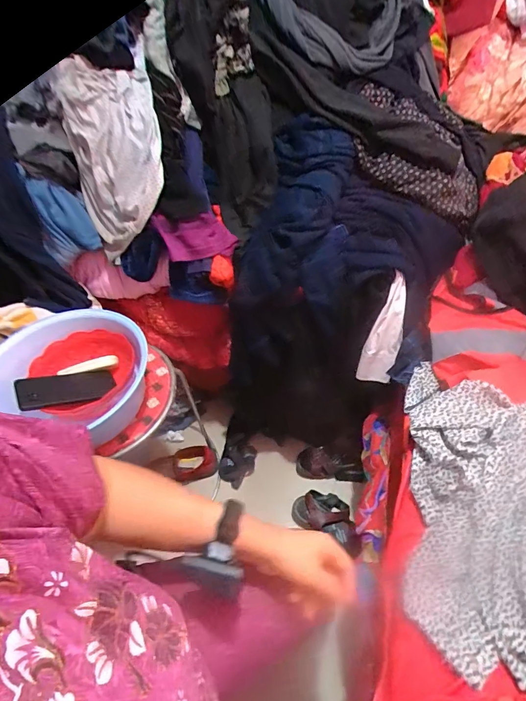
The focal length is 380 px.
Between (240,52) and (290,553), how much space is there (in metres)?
0.792

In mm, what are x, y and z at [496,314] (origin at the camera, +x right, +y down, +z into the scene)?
(393, -61, 635)

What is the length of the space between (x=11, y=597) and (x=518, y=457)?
53.2 centimetres

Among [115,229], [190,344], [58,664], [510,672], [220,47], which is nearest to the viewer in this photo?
[58,664]

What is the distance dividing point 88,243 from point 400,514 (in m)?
0.758

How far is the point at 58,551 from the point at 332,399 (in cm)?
85.0

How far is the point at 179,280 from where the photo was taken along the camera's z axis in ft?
2.561

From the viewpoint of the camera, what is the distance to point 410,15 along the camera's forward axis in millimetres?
698

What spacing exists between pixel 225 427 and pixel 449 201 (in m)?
0.800

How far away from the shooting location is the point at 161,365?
764 millimetres

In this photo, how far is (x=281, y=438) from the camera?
109.8 centimetres

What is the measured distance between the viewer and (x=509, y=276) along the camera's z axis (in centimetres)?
64.9

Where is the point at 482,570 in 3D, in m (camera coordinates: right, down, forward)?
(0.258, 0.259, 0.445)

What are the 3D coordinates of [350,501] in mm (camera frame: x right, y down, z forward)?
(222, 381, 954)

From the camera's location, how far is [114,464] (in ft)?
1.419

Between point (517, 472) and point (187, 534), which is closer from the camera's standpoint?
point (187, 534)

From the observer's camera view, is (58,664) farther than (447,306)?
No

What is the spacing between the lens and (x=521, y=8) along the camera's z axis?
97.3cm

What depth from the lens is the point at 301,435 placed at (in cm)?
109.7

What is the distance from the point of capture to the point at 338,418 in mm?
1051

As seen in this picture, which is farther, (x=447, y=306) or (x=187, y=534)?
(x=447, y=306)

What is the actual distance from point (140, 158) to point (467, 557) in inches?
31.43

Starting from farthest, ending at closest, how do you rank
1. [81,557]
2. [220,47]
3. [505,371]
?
1. [220,47]
2. [505,371]
3. [81,557]
